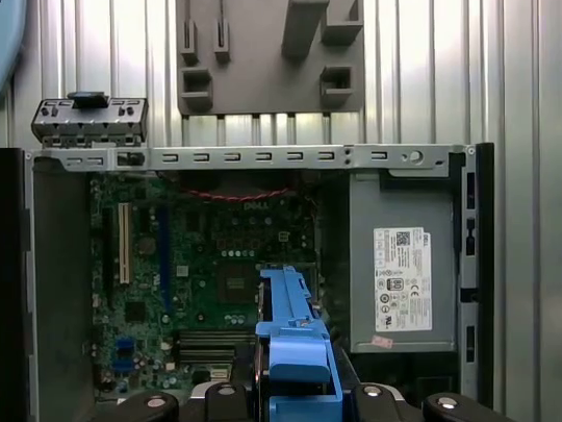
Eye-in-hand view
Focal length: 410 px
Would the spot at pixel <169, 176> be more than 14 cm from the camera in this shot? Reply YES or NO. YES
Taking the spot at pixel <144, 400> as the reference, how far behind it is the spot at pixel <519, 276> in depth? 37.9 cm
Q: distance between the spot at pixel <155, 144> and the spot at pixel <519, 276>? 44.3 cm
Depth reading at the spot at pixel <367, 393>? 11.1 cm
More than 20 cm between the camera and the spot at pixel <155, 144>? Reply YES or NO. YES
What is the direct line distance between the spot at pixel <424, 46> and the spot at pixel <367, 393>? 45.1 cm
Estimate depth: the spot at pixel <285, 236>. 43.8 cm
